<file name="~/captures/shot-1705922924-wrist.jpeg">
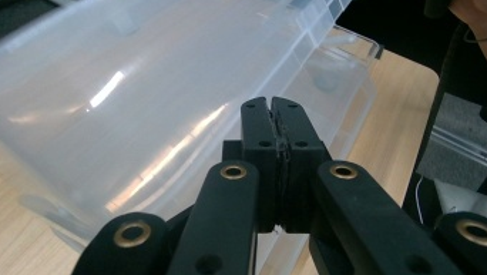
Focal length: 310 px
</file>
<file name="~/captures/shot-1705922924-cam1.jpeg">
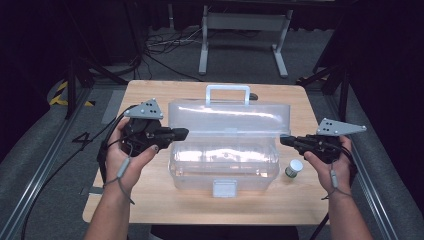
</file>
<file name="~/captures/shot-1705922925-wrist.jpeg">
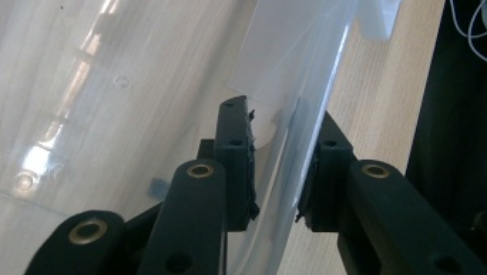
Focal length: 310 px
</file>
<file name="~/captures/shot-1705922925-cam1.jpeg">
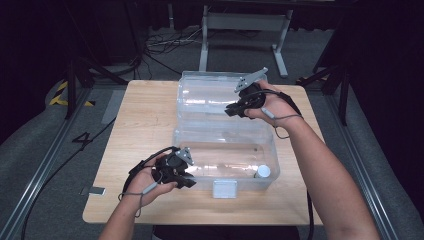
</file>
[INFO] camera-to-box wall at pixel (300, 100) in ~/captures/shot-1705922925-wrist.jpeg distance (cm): 7
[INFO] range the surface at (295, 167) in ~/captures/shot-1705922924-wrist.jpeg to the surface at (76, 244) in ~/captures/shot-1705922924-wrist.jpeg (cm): 31
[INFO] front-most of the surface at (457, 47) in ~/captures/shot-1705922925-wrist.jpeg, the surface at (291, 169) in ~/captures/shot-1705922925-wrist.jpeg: surface at (291, 169) in ~/captures/shot-1705922925-wrist.jpeg
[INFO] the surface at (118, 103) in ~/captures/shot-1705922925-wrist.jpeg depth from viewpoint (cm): 16
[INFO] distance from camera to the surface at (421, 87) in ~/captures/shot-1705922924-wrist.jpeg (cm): 52
